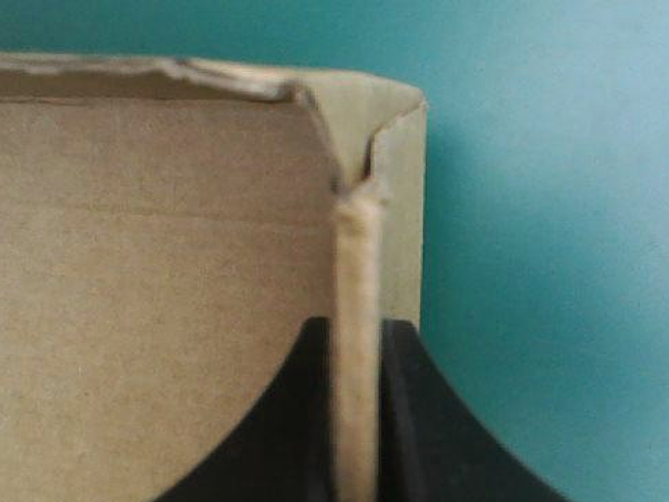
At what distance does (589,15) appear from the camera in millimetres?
182

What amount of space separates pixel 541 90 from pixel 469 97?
20 mm

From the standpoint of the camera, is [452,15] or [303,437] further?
[452,15]

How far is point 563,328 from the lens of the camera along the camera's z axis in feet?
0.610

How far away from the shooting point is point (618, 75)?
0.590 ft

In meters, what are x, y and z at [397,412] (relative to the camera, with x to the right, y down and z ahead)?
(0.008, 0.021, 0.090)

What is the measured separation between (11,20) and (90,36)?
0.033 metres

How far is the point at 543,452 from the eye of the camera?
0.189m

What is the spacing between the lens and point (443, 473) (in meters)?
0.076

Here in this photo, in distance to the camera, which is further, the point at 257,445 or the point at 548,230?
the point at 548,230

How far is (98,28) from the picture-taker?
0.742ft

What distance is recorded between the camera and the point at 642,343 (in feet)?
0.591

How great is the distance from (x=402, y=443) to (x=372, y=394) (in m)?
0.013

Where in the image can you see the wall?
(355, 291)

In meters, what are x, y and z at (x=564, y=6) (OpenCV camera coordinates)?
(0.064, -0.068, 0.183)

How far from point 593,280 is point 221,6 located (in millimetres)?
139

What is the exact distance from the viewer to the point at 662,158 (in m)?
0.177

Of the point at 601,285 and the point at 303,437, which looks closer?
the point at 303,437
